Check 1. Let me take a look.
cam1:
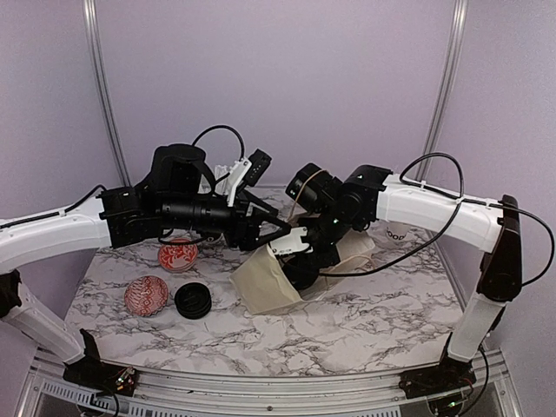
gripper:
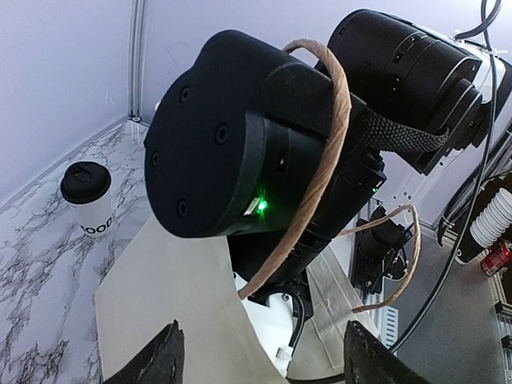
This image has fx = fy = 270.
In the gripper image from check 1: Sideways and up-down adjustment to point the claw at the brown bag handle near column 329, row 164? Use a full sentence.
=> To aim the arm at the brown bag handle near column 329, row 164, jog it 0.022m right and 0.060m up.
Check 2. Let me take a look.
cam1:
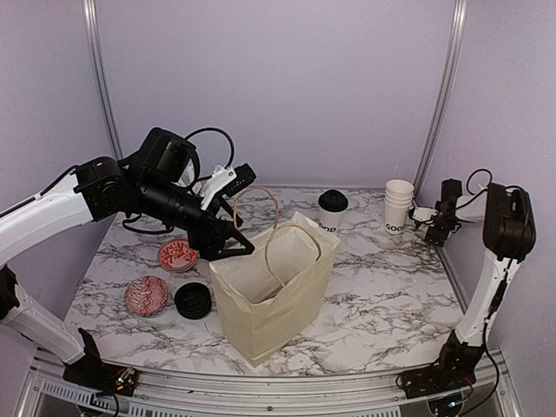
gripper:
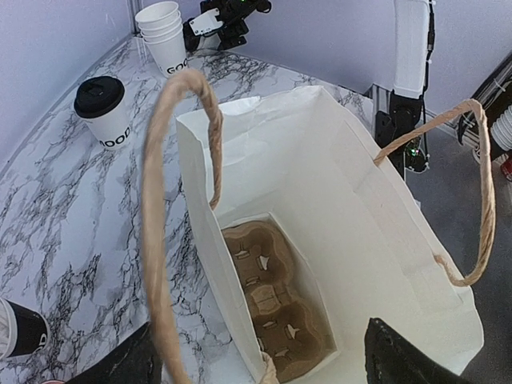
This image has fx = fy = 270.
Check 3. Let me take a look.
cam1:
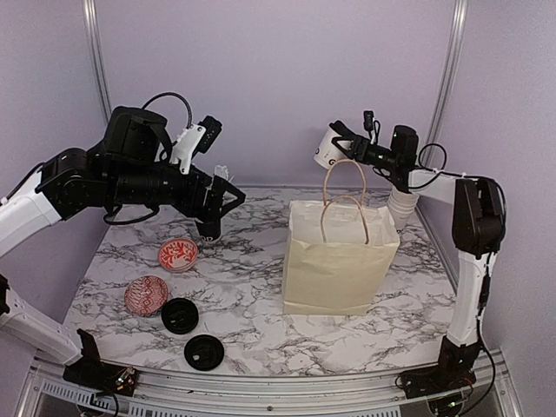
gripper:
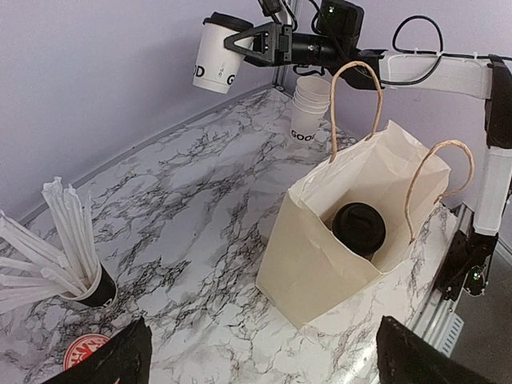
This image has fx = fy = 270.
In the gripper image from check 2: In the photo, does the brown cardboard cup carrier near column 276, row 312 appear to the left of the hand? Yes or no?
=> no
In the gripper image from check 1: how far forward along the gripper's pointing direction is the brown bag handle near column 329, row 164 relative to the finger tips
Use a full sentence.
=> The forward offset of the brown bag handle near column 329, row 164 from the gripper's fingertips along the gripper's axis is 0.022m.
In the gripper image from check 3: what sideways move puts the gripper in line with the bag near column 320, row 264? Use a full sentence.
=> The arm's lateral step to align the jaws with the bag near column 320, row 264 is 0.057m right.
